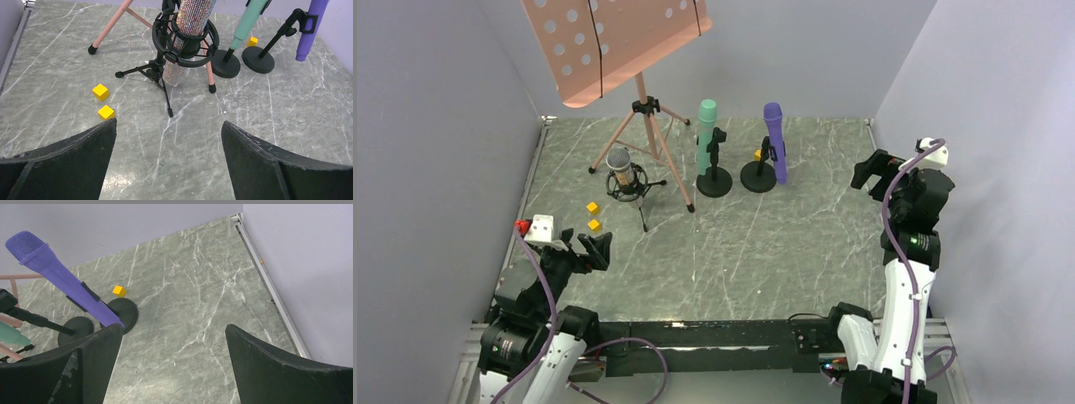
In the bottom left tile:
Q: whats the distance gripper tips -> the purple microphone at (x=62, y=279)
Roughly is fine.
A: 25 centimetres
